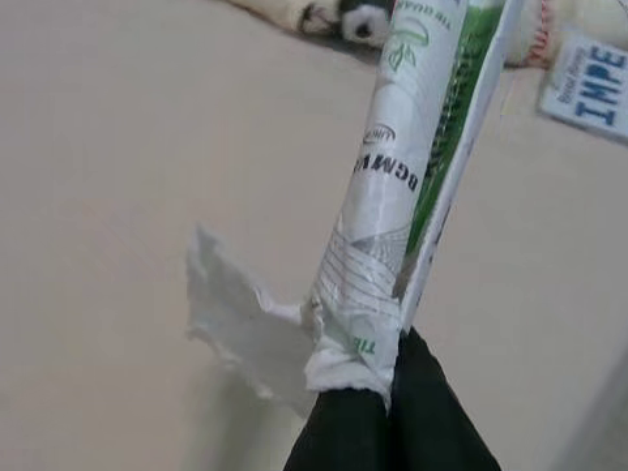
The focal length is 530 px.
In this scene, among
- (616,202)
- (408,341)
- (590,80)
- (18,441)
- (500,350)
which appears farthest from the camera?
(590,80)

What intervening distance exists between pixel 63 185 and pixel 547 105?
1.512ft

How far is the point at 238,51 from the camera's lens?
1.899 ft

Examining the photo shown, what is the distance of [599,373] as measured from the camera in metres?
0.323

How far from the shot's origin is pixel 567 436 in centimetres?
28.8

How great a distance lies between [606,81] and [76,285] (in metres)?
0.560

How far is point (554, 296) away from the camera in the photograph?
36.2 centimetres

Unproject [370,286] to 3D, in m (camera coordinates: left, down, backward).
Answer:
(-0.010, 0.009, -0.092)

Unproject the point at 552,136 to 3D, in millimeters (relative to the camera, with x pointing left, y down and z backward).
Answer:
(-235, -98, -517)

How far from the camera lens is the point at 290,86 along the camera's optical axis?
535mm

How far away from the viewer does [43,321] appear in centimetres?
30.7

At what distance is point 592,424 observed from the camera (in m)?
0.306

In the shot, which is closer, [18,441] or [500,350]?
[18,441]

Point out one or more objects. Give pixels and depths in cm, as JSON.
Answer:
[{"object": "rolled wrapper", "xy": [419, 168], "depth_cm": 10.8}]

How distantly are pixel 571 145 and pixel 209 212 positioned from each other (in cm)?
35.4

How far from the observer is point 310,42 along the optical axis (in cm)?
60.8

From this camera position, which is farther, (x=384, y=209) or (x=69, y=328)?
(x=69, y=328)

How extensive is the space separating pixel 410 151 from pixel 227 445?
0.677 feet
